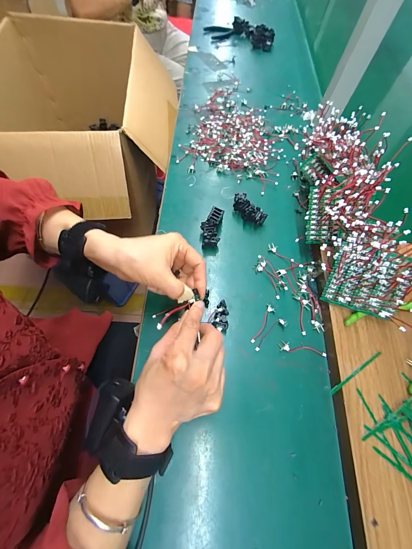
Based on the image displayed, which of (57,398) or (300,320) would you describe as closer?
(57,398)

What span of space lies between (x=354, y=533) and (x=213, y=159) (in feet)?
1.83

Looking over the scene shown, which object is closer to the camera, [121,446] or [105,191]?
[121,446]

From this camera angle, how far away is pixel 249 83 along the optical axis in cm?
60.4

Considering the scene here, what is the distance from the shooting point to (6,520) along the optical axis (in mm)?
185

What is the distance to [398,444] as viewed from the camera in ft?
0.85

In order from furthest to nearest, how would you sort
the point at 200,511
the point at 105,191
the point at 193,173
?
the point at 105,191 → the point at 193,173 → the point at 200,511

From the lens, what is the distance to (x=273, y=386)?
0.30 meters

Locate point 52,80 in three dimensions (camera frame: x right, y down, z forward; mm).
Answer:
(-527, -665, 821)

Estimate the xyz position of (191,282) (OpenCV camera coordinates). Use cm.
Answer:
(-1.8, 1.0, 29.5)

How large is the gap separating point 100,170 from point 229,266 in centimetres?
34.9

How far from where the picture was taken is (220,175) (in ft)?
1.52

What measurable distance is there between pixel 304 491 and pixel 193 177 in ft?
1.58

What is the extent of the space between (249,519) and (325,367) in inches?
7.34

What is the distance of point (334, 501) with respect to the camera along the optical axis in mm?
259

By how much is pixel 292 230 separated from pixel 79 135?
1.477ft

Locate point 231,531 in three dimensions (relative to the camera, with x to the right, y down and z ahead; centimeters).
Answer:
(2.6, 26.7, 24.9)

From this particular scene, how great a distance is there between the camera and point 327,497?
26.1 cm

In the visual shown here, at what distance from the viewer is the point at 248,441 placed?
0.28 meters

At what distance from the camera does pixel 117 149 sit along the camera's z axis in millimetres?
485

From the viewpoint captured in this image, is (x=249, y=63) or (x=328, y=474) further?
(x=249, y=63)

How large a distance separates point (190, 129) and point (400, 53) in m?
1.04

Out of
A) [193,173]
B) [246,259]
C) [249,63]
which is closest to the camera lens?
[246,259]
